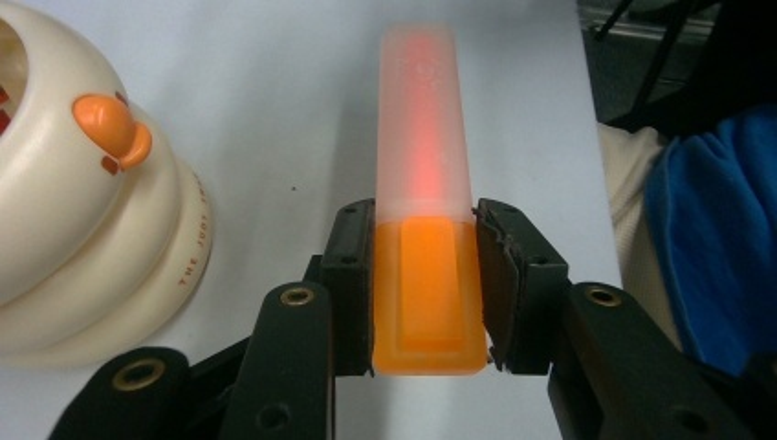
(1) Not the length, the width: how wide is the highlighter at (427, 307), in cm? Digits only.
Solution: 2.1
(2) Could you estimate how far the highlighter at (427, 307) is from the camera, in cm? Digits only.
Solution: 7.7
